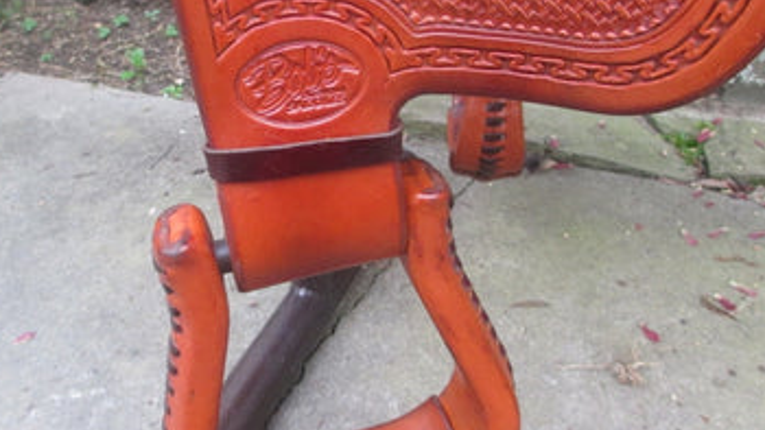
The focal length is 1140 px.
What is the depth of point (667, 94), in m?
0.440
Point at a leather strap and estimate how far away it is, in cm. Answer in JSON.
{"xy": [302, 158], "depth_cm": 44.9}
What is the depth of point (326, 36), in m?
0.439
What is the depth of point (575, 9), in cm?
43.3
